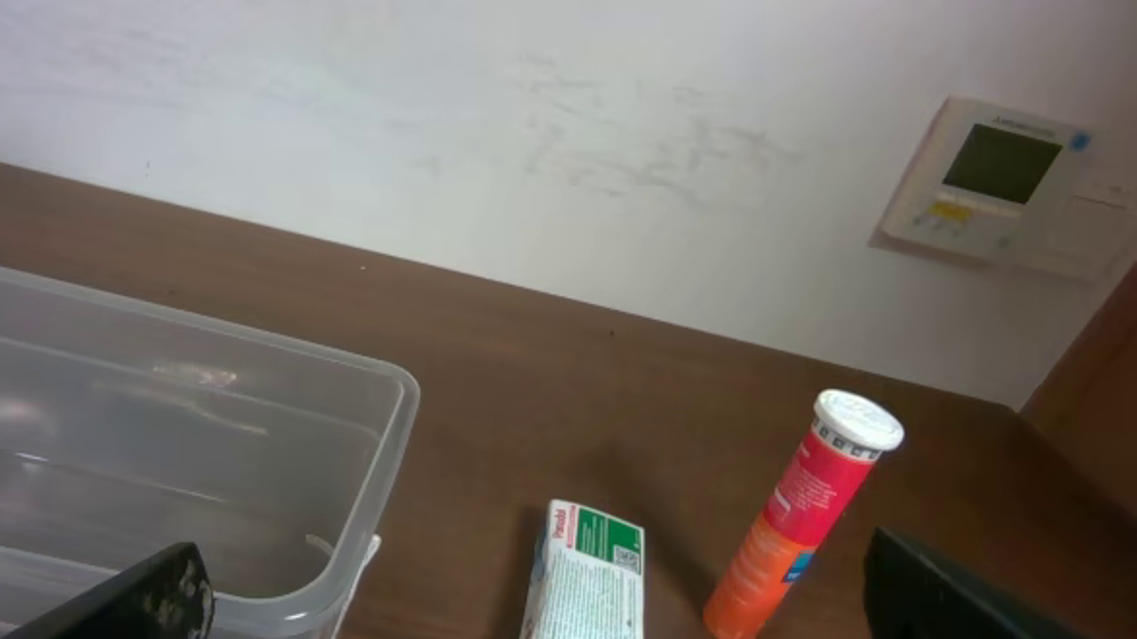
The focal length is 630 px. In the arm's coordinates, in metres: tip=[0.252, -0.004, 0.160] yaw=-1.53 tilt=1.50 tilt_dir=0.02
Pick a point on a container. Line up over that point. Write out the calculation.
Container: at (855, 434)
Spot straight below the gripper: below the image
Error right in the image ≈ 0.145 m
Error up in the image ≈ 0.130 m
Image right, in the arm's axes = (cos(yaw), sin(yaw)) = (cos(-1.53), sin(-1.53)) = (0.041, -0.999)
Image up, in the arm's axes = (-sin(yaw), cos(yaw)) = (0.999, 0.041)
Move = error right · image right + error up · image up = 0.145 · (0.041, -0.999) + 0.130 · (0.999, 0.041) = (0.136, -0.140) m
Goal = tip + move = (0.252, -0.004) + (0.136, -0.140) = (0.388, -0.144) m
Length of the move = √(0.136² + (-0.140)²) = 0.195 m
Lined up to begin with (within 0.02 m)? 0.195 ≥ 0.02, so no
